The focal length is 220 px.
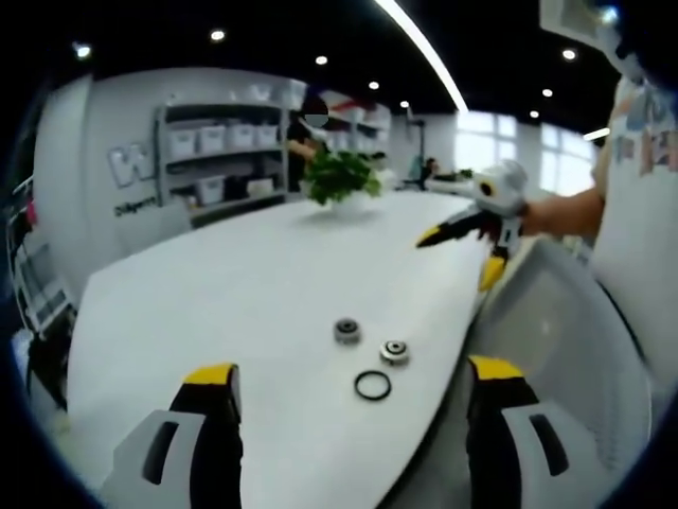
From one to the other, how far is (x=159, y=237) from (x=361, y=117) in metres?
3.540

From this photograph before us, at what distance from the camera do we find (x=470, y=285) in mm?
453

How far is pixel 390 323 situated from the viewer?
1.180ft

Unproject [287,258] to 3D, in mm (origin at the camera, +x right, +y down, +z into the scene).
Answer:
(-166, -6, 611)

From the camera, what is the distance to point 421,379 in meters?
0.254

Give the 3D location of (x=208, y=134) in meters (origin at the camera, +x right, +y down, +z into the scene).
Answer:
(-1.313, -1.190, 1.576)

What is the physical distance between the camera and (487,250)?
635mm

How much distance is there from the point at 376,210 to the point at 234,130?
68.62 inches

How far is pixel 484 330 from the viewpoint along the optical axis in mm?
315

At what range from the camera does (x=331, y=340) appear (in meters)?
0.327

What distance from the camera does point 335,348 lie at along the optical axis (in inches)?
12.32

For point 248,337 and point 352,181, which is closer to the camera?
point 248,337

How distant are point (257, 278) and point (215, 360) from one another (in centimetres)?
25.7

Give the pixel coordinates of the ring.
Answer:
(372,384)

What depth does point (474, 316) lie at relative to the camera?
0.364 m

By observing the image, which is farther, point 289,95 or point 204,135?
point 289,95

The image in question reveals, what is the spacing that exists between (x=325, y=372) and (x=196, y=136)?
233.1cm

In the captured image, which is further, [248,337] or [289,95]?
[289,95]
